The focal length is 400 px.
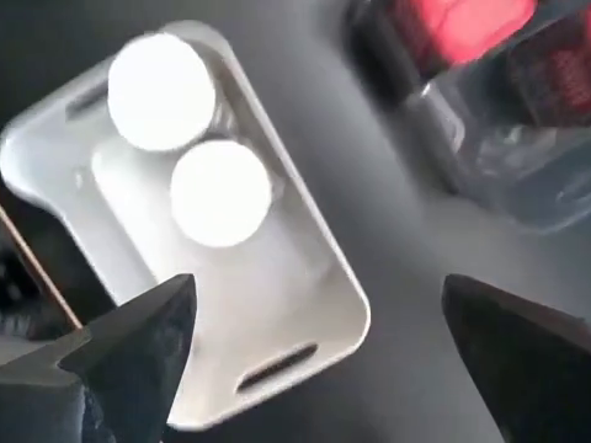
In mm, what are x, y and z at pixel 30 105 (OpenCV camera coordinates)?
(-194, -85, 287)

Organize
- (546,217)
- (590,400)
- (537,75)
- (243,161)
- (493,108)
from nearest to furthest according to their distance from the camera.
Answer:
(590,400), (243,161), (546,217), (537,75), (493,108)

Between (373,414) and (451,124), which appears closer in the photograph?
(451,124)

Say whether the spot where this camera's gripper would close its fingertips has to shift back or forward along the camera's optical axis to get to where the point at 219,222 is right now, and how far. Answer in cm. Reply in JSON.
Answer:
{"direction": "forward", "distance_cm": 8.4}

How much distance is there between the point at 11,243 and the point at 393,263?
0.290 meters

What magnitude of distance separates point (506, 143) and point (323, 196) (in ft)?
0.454

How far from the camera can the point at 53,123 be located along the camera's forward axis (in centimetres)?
22.4

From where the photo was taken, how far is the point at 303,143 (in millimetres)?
295

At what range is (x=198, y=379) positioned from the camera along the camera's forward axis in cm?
27.2

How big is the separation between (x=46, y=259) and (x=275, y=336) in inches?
7.36

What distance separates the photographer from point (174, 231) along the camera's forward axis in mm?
301

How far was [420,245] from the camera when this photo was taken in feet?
1.011

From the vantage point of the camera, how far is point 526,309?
3.29 inches

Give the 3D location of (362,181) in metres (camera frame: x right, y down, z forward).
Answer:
(0.050, -0.030, 0.300)

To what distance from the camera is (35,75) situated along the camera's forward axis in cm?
28.4

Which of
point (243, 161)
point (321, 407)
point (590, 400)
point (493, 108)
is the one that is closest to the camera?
point (590, 400)

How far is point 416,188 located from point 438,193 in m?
0.017

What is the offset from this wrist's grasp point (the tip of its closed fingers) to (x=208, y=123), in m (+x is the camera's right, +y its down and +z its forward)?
(-0.049, -0.066, 0.079)

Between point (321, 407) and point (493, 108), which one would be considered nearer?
point (493, 108)

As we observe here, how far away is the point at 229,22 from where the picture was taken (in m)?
0.281

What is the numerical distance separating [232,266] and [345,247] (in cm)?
8.8

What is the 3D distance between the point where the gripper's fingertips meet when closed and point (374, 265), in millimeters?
208

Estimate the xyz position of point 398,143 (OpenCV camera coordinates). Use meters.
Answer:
(0.075, -0.057, 0.296)

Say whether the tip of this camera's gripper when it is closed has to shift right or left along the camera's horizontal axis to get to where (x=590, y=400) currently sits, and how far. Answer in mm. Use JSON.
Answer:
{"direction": "right", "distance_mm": 39}

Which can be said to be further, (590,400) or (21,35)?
(21,35)

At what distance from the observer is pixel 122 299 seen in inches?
10.03

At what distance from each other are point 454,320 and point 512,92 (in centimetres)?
24.7
